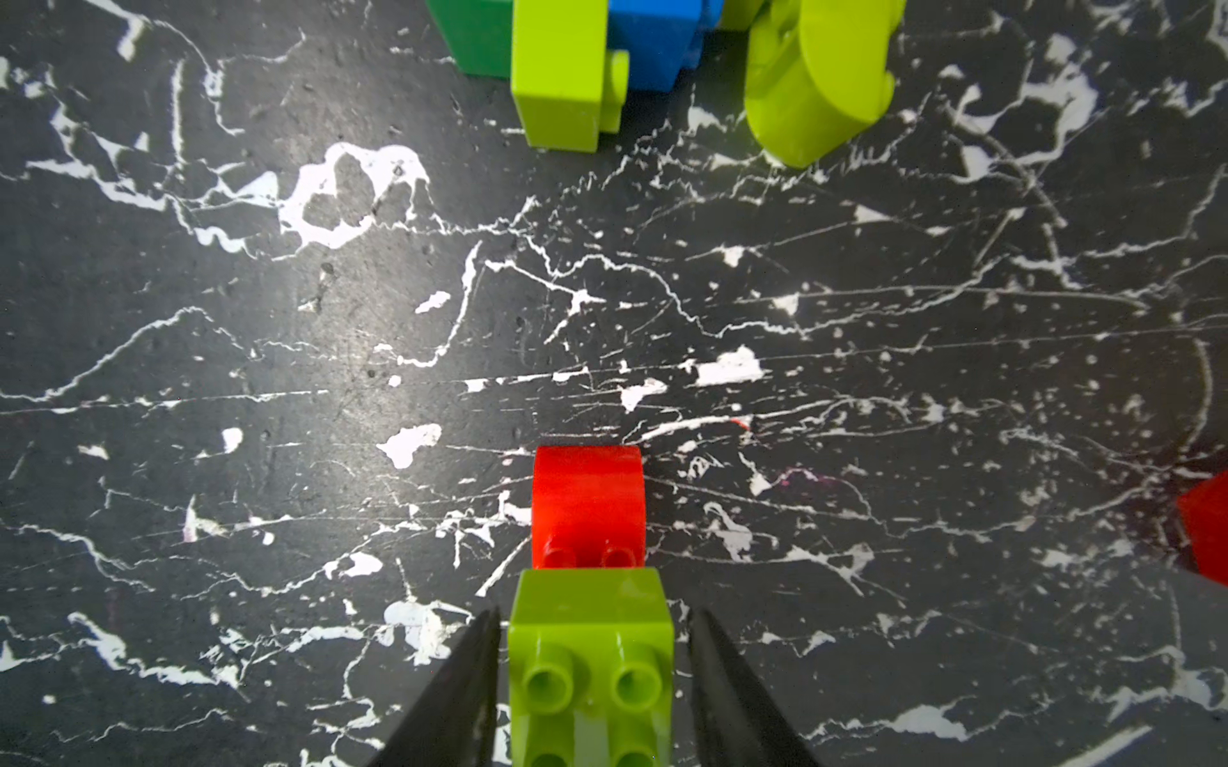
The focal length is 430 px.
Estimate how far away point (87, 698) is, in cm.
14.5
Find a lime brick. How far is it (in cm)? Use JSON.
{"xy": [591, 638], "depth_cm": 7.9}
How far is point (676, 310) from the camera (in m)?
0.129
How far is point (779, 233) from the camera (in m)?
0.126
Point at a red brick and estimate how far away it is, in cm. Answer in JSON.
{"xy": [588, 506], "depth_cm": 11.2}
